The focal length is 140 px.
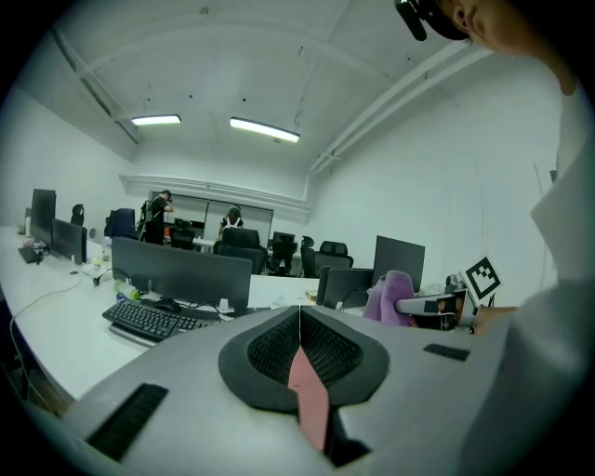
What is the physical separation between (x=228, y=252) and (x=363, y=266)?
1688 mm

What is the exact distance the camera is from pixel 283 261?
291.0cm

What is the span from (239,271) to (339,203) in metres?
2.411

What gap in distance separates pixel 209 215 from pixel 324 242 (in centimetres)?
314.2

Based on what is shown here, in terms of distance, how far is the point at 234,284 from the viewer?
59.8cm

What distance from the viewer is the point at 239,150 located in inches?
118.87

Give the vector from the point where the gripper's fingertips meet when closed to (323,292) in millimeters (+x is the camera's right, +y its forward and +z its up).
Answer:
(135, 643, -253)

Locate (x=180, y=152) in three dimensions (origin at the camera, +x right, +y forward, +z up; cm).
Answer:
(-296.0, 260.3, 214.6)

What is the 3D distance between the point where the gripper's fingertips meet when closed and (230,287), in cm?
60.7

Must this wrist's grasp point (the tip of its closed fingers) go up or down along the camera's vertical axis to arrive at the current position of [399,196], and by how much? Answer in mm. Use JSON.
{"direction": "up", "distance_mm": 535}

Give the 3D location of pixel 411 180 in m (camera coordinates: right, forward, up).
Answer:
(1.246, 1.246, 0.632)

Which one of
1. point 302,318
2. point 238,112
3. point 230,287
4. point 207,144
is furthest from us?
point 207,144

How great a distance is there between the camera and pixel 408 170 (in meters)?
1.274

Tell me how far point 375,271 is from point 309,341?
72.5 cm

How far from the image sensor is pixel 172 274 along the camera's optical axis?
51.0cm

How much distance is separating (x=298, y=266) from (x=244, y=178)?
2.609 metres

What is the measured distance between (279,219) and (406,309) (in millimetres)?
3660

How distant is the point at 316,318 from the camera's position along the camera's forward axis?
8.6 cm

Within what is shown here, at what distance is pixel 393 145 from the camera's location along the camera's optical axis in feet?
4.792

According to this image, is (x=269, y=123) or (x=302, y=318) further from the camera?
(x=269, y=123)

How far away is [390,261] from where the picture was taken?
73.0 cm

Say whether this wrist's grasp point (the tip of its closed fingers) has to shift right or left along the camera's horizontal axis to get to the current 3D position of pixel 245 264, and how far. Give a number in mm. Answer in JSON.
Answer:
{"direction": "left", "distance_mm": 247}

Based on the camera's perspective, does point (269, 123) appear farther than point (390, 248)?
Yes

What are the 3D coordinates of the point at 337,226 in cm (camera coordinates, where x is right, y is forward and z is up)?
(72.9, 260.1, 21.9)

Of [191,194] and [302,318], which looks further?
[191,194]

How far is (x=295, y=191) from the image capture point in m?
3.441

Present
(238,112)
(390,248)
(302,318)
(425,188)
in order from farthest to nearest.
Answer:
(238,112)
(425,188)
(390,248)
(302,318)
